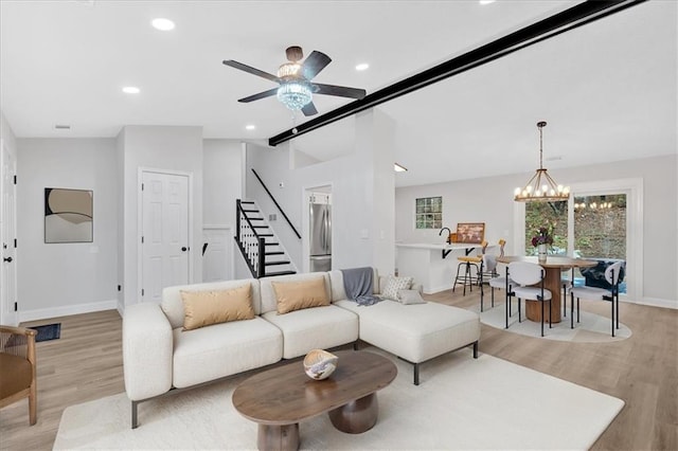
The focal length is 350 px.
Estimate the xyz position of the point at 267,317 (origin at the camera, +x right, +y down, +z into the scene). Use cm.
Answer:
(-70, 90, 341)

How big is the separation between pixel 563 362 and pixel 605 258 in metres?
3.83

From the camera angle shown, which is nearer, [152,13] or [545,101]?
[152,13]

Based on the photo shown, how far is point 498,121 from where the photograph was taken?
4.99m

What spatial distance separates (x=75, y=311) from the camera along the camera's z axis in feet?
17.4

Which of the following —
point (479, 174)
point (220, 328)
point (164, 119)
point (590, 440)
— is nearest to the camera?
point (590, 440)

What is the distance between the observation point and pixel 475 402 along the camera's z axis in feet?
8.86

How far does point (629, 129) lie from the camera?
15.8 ft

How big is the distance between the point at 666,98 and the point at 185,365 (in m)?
5.70

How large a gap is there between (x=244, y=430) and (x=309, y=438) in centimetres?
46

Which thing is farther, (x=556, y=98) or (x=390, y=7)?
(x=556, y=98)

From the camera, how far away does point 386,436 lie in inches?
89.7

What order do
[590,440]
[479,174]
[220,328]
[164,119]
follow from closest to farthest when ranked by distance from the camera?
[590,440] → [220,328] → [164,119] → [479,174]

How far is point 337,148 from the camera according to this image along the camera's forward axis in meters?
7.06

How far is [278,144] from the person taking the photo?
23.5 ft

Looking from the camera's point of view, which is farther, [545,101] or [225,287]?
[545,101]

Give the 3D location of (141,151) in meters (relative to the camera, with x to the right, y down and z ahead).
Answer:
(-2.89, -1.08, 5.08)

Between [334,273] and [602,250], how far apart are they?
5.27 metres

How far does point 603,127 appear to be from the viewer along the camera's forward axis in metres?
4.83

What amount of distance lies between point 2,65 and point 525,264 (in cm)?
574

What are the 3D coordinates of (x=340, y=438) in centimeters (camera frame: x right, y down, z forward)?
(1, 139, 226)

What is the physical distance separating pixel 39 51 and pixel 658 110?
649 centimetres

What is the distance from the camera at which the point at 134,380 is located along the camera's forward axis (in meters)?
2.39
